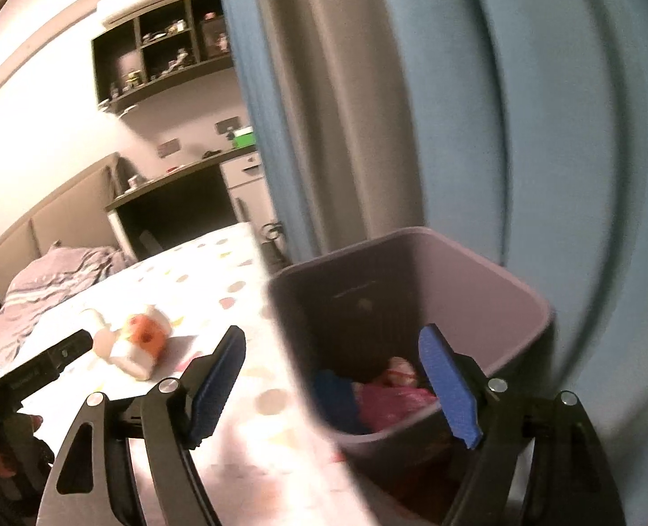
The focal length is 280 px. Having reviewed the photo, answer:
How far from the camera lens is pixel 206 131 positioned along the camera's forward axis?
166.9 centimetres

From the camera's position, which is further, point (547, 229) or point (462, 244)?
point (462, 244)

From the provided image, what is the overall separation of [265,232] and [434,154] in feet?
4.263

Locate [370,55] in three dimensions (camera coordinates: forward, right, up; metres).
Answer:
(0.281, 0.059, 0.272)

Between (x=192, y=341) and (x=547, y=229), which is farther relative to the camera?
(x=192, y=341)

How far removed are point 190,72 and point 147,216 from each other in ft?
3.217

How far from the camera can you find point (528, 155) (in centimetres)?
16.5

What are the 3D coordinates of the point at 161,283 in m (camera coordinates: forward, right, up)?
(0.496, -0.335, -0.043)

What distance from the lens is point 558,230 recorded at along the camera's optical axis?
0.518 ft

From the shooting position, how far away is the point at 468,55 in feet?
0.553

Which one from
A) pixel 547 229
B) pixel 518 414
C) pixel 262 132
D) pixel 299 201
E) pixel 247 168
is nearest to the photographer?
pixel 518 414

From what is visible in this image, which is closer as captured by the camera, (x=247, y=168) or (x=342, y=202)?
(x=342, y=202)

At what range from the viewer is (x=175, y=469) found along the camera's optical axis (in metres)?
0.041

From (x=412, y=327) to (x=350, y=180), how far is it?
0.879ft

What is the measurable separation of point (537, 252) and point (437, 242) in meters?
0.149

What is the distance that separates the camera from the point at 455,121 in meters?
0.225

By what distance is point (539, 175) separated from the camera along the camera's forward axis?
0.161 m

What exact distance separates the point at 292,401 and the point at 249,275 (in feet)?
0.859

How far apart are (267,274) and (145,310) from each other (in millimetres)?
205

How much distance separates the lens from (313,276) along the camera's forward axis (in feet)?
1.143

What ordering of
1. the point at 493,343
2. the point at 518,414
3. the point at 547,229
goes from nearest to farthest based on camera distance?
1. the point at 518,414
2. the point at 547,229
3. the point at 493,343

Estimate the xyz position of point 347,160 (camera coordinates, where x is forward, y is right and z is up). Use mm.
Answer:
(440, 39, 172)

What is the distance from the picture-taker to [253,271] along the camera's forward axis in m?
0.455
